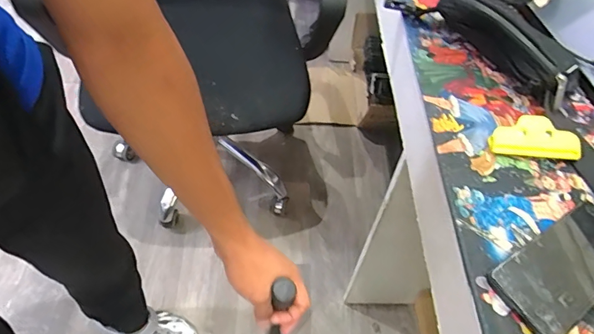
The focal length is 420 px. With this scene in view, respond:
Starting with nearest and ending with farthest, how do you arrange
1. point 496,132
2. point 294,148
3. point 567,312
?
1. point 567,312
2. point 496,132
3. point 294,148

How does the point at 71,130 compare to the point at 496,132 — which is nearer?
the point at 496,132

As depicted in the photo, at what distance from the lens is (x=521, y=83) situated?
523mm

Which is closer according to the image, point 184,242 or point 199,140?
point 199,140

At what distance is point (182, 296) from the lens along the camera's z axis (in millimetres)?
1171

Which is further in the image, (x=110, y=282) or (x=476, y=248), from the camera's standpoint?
(x=110, y=282)

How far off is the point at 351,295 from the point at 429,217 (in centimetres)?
66.2

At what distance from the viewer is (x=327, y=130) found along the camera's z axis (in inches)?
58.60

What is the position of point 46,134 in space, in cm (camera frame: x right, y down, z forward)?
(-28.5, -3.8, 49.1)

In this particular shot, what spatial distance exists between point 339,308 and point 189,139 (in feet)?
2.794

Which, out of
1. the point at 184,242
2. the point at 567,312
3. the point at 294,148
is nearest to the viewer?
the point at 567,312

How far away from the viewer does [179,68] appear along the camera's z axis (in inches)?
14.84

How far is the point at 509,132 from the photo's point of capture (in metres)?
0.471

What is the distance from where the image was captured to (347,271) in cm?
119.7

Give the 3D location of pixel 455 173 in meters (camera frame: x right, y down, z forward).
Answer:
(0.175, 0.007, 0.456)

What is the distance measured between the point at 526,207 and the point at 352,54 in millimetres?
1250

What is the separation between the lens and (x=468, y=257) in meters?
0.401

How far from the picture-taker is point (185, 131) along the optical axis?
40.9 centimetres

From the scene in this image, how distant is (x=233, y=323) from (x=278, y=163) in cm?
50.9

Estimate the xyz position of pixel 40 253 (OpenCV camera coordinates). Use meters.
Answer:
(-0.379, 0.127, 0.642)

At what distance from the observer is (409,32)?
59.4 cm

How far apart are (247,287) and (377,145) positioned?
1.047 m

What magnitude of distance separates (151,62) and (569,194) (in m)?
0.444
